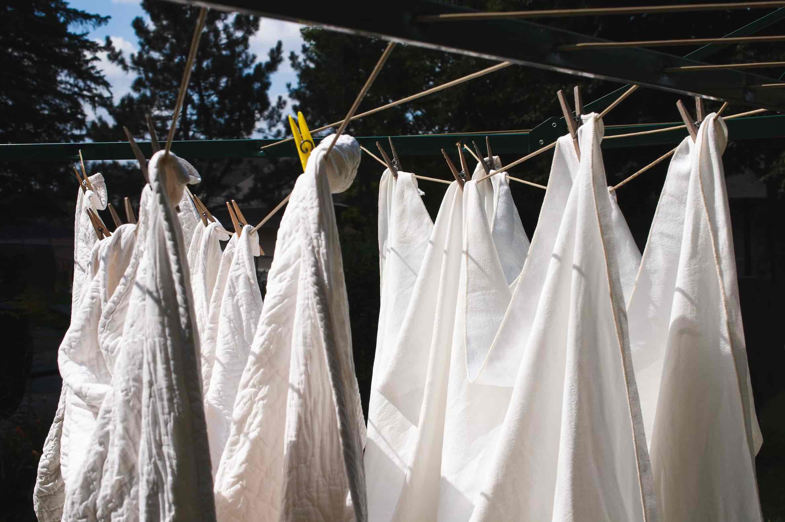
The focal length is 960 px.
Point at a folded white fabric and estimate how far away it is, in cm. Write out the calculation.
Position in the image: (696, 346)
Edge pixels: (687, 139), (703, 519)
Span in the image = √((703 - 687)² + (519 - 139)²) = 380 px
Physical span ≈ 39.9 cm
Distance = focal length · physical span / span in the image = 960 · 39.9 / 380 = 100.8 cm
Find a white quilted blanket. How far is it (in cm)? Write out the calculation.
Position in the image: (152, 387)
Edge pixels: (139, 519), (173, 158)
Span in the image = √((173 - 139)² + (519 - 158)²) = 363 px
Physical span ≈ 32.2 cm
Distance = focal length · physical span / span in the image = 960 · 32.2 / 363 = 85.2 cm
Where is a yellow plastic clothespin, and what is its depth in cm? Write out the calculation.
Position in the image: (301, 138)
Edge pixels: (297, 111), (304, 171)
Span in the image = √((304 - 297)² + (171 - 111)²) = 60 px
Physical span ≈ 6.5 cm
Distance = focal length · physical span / span in the image = 960 · 6.5 / 60 = 104.0 cm
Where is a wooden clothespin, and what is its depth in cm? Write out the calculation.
Position in the image: (569, 120)
Edge pixels: (560, 89), (580, 158)
Span in the image = √((580 - 560)² + (158 - 89)²) = 72 px
Physical span ≈ 7.5 cm
Distance = focal length · physical span / span in the image = 960 · 7.5 / 72 = 100.0 cm
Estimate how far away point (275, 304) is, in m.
0.95
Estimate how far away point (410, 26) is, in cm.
78.7
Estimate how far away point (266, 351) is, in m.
0.94
